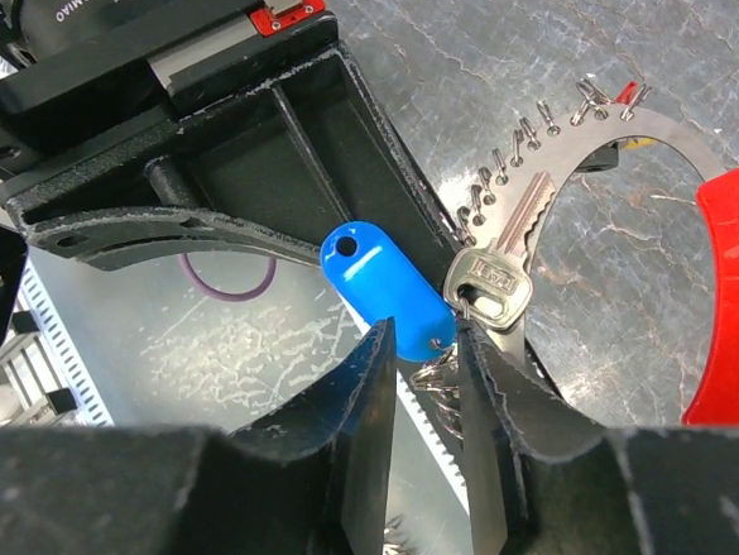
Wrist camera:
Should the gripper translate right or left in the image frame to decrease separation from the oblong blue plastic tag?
left
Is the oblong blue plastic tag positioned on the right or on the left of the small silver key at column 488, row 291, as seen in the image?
left
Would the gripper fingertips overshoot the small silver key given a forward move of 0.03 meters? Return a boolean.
true
